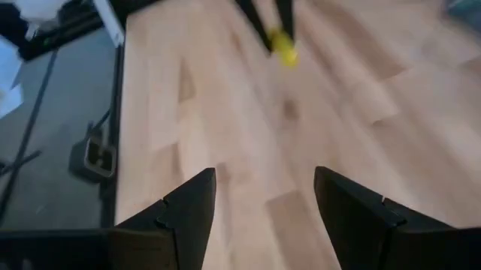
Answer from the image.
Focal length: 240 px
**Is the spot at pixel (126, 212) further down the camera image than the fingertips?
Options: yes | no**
yes

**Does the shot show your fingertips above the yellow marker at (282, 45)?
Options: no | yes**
no

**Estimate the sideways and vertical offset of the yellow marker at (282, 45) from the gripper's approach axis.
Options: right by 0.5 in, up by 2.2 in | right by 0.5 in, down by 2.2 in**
right by 0.5 in, up by 2.2 in

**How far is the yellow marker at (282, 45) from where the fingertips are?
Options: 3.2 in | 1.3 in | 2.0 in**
3.2 in

